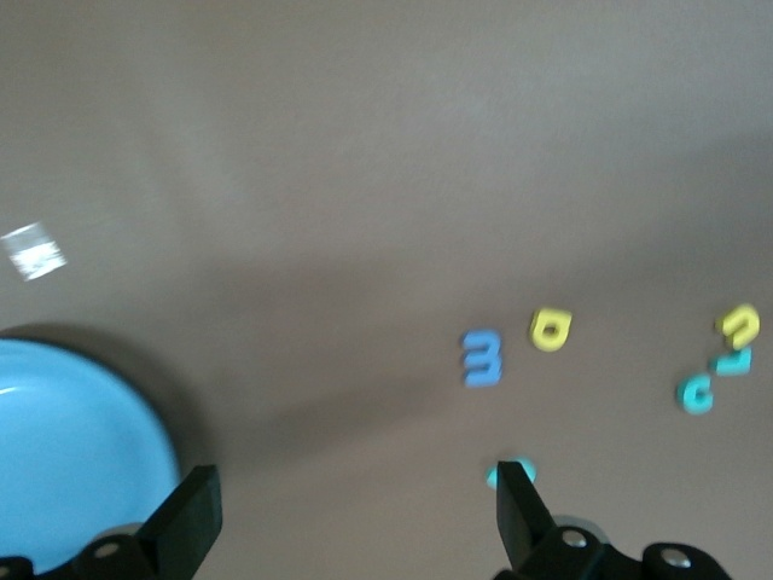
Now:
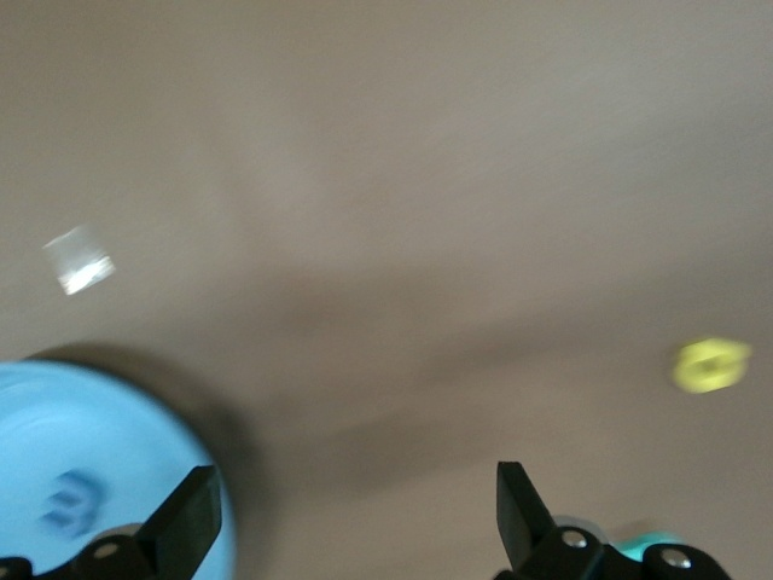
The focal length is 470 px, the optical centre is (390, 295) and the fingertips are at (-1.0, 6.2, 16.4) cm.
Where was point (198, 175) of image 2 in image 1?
[138, 178]
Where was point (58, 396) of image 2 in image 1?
[24, 370]
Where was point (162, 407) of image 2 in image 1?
[120, 381]
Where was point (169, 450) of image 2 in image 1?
[129, 418]
